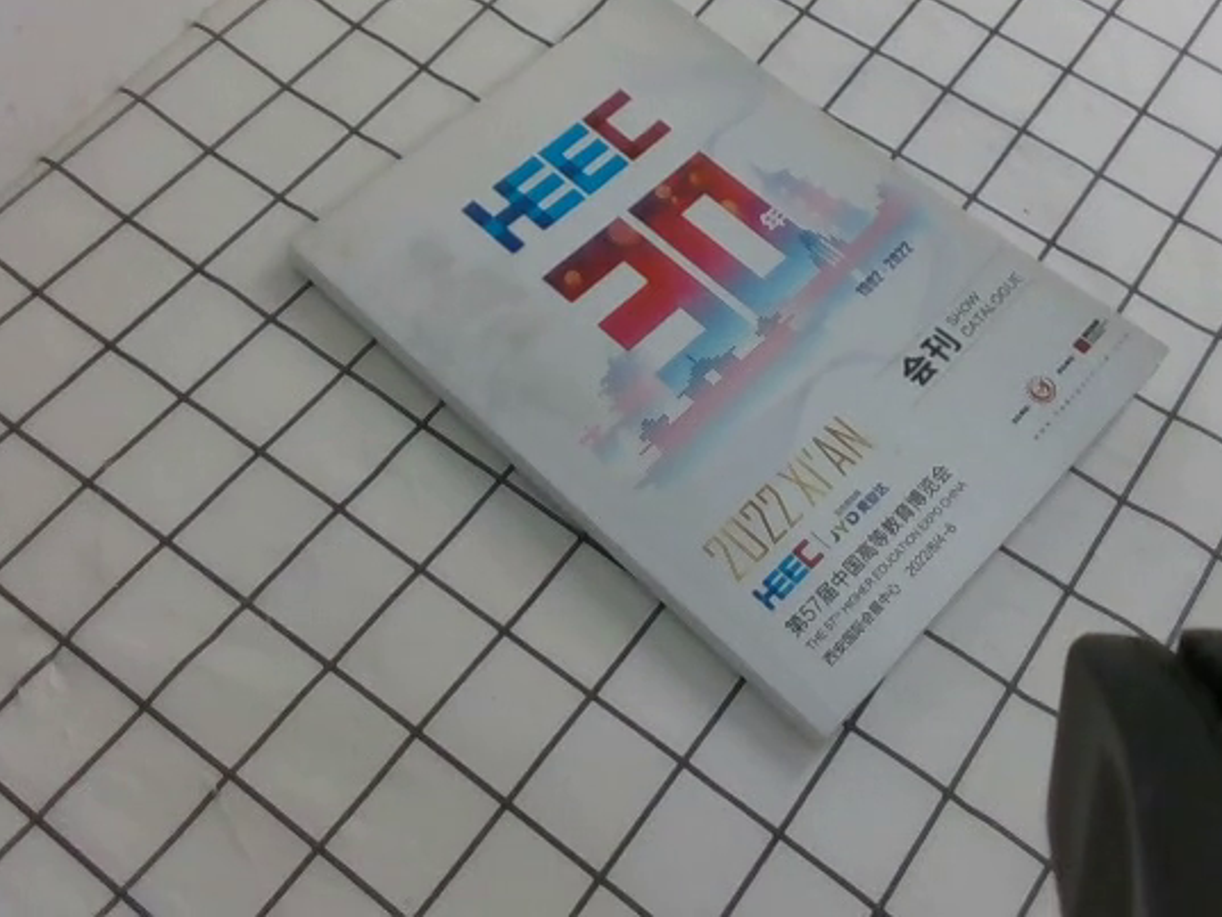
From where the picture was taken, the book is about 55.7 centimetres away.
To fit around the book, the fingers should spread 29.9 centimetres.
